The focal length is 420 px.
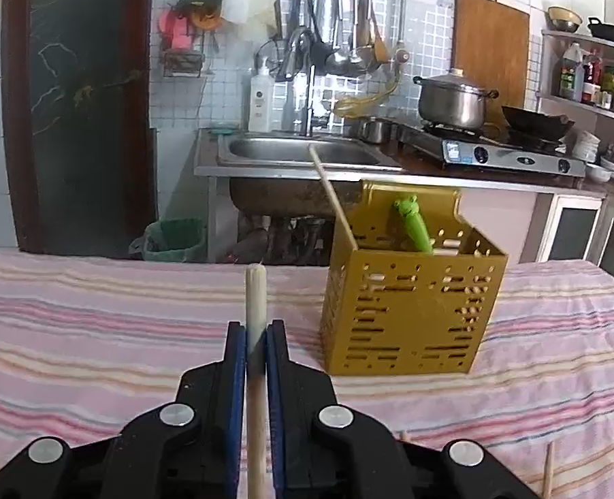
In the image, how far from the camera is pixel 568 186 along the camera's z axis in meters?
1.319

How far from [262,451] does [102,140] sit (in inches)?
63.94

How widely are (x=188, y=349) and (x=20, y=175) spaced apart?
154.4 cm

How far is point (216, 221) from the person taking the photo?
115.7 cm

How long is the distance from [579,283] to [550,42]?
1.665m

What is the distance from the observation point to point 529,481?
0.266 metres

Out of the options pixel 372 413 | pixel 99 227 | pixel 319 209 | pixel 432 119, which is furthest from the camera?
pixel 99 227

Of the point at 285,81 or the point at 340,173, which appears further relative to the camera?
the point at 285,81

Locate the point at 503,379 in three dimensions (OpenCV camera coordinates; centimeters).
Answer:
(20.3, 13.2, 38.2)

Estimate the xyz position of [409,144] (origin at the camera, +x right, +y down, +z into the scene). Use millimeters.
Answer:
(373, -370, 1447)

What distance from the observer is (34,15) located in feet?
3.855

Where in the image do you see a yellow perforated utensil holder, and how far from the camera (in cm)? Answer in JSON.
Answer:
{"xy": [412, 323], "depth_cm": 36.2}

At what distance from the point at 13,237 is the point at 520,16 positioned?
250.7 cm

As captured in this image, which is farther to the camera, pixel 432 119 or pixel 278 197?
pixel 432 119

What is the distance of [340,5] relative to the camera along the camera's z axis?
1.365m

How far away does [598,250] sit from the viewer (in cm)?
139.4

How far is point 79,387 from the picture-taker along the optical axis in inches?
11.95

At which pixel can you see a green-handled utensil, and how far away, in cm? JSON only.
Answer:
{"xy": [412, 224], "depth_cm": 38.4}

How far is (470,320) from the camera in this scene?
0.369m
